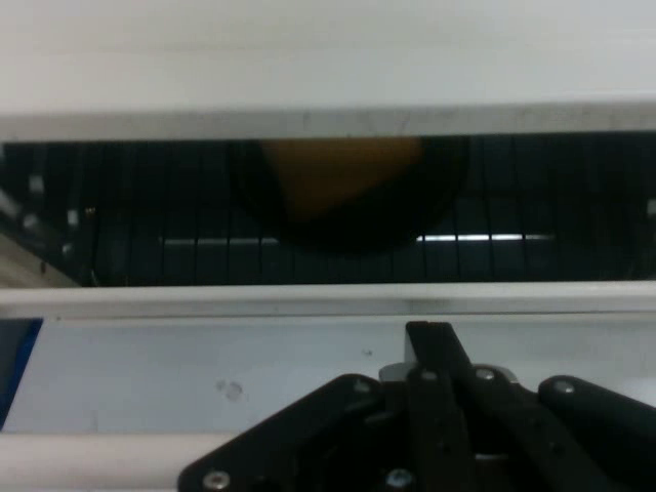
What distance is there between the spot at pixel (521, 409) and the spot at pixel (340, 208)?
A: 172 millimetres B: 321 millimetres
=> B
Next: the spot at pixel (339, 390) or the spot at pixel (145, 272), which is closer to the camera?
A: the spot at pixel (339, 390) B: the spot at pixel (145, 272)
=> A
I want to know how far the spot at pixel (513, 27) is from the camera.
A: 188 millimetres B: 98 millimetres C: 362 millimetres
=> A
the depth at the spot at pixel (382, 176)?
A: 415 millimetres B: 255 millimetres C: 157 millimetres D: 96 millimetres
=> A
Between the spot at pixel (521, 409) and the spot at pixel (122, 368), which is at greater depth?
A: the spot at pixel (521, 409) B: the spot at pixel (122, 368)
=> B
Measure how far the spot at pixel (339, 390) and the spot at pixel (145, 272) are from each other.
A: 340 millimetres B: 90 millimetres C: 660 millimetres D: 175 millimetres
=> A
